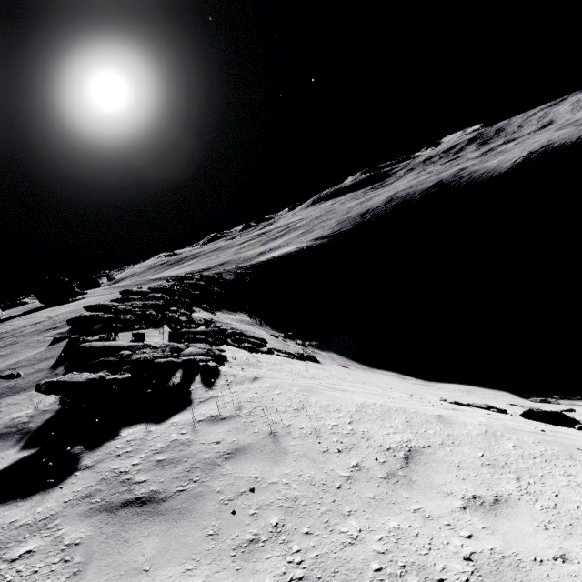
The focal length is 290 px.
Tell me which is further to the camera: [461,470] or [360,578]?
[461,470]

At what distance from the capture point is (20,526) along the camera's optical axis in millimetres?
3227

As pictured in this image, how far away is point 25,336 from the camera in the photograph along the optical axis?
18.0m

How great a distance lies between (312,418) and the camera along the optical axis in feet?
17.6

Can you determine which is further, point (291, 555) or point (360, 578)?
point (291, 555)

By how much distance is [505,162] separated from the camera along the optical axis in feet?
225

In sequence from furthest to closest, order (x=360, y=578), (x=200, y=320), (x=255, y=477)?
(x=200, y=320) > (x=255, y=477) > (x=360, y=578)

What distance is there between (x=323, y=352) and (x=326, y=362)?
4.90 m

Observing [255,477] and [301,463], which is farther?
[301,463]

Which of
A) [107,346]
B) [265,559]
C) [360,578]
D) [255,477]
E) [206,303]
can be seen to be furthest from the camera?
[206,303]

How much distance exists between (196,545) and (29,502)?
233 centimetres

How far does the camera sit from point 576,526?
2.86 meters

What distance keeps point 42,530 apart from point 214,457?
1.95 metres

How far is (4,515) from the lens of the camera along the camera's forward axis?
338 centimetres

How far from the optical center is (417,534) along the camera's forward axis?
9.56 feet

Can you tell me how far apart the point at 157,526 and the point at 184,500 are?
0.38 metres

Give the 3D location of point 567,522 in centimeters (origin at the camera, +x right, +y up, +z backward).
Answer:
(279, -233, -293)

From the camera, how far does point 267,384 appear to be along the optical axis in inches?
276

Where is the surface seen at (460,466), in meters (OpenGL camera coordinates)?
(2.32, -2.40, -3.98)

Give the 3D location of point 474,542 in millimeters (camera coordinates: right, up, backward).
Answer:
(1740, -2388, -2764)

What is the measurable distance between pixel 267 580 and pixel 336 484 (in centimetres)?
144

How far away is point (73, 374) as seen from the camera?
6.10 metres

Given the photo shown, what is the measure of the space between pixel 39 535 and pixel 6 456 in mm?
2810
